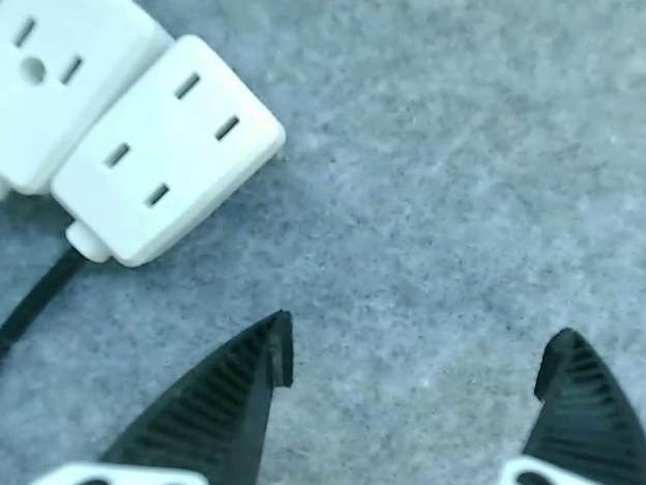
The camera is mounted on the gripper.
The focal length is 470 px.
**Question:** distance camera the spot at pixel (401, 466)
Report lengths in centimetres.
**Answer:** 12.9

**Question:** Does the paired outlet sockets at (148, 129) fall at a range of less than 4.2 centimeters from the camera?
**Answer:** No

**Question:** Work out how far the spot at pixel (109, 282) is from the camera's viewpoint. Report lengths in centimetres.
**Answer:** 12.3

